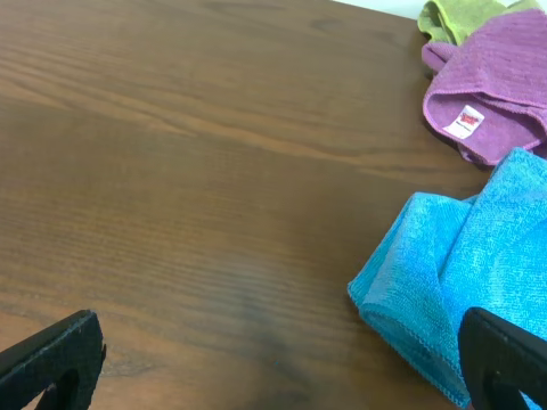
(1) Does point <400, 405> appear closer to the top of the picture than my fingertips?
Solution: no
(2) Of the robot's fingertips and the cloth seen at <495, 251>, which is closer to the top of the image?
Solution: the cloth seen at <495, 251>
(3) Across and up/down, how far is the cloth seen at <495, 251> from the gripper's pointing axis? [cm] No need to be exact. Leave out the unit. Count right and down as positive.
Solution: 13, 4
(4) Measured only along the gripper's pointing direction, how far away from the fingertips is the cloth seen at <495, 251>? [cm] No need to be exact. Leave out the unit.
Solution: 11
